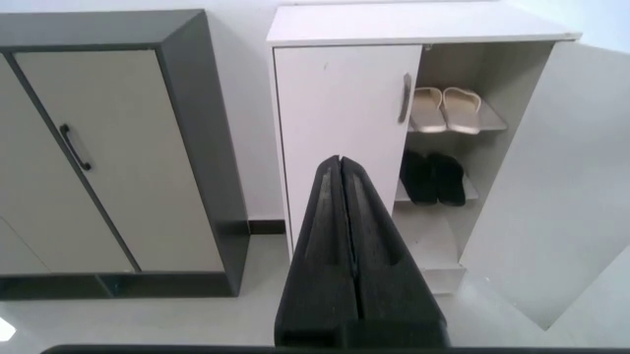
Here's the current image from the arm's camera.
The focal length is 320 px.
<question>Farther one, the surface at (248, 312) or the surface at (328, 35)? Reply in plain English.</question>
<answer>It would be the surface at (248, 312).</answer>
<question>Is the gap between the camera and the surface at (241, 159) smaller than 30 inches?</question>
<answer>Nope.</answer>
<question>Report the point-to-point distance between the surface at (78, 172) and the surface at (328, 35). Round it. Reply in plain English.</question>
<answer>I'd say 26 inches.</answer>
